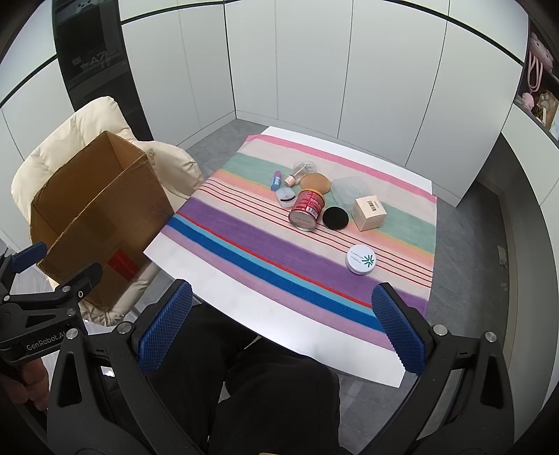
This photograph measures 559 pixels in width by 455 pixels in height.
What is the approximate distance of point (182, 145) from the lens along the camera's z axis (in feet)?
4.430

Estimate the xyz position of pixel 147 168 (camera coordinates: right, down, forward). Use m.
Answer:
(-0.238, -0.094, 0.327)

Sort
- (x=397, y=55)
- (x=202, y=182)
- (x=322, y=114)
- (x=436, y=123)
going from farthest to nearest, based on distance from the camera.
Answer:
(x=322, y=114)
(x=436, y=123)
(x=397, y=55)
(x=202, y=182)

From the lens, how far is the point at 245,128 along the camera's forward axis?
5.035ft

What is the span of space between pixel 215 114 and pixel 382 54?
4.044ft

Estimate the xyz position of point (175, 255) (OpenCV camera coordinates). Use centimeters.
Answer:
(-20.4, 6.9, 38.0)

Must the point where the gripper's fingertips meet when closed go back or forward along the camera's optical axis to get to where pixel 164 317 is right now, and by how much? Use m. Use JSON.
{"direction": "back", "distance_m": 0.054}

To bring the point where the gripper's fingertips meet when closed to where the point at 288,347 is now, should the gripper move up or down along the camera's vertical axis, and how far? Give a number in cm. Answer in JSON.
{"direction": "down", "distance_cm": 15.5}

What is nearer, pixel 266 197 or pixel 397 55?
pixel 266 197

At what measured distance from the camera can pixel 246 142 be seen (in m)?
0.622

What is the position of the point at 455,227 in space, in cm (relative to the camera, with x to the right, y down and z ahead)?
(102.4, 4.3, 94.6)

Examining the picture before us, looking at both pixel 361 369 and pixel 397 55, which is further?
pixel 397 55

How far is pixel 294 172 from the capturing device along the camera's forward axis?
474 millimetres

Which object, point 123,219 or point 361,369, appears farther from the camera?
point 123,219

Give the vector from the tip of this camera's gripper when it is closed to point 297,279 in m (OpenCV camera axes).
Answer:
(0.028, 0.062, 0.224)

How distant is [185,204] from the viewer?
0.458 metres

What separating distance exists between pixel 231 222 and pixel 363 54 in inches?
41.79

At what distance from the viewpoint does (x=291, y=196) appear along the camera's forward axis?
447 mm

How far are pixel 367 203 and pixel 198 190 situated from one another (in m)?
0.377

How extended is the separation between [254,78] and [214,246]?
1.366 m

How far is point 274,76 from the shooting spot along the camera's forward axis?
1182 mm

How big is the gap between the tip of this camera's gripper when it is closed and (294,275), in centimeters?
23.6

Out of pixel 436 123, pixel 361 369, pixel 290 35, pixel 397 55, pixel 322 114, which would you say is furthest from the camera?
pixel 322 114

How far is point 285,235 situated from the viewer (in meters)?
0.408

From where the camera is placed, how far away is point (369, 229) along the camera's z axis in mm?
410

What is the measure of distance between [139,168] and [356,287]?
16.92 inches

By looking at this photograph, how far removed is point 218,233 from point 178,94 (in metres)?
1.198
